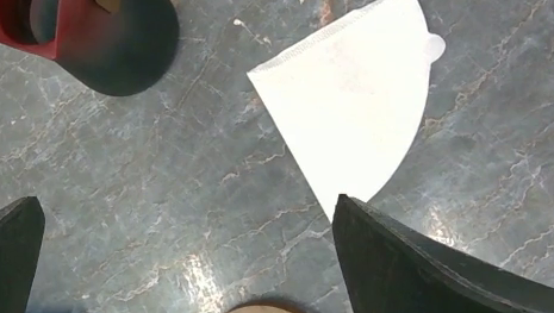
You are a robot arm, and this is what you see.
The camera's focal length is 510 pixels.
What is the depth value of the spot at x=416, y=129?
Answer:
32.7 centimetres
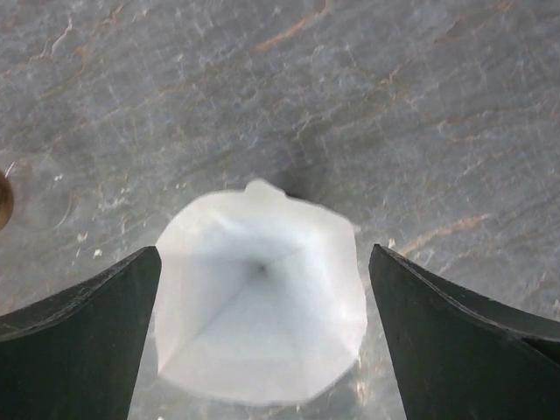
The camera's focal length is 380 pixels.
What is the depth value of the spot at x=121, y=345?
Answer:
10.9 centimetres
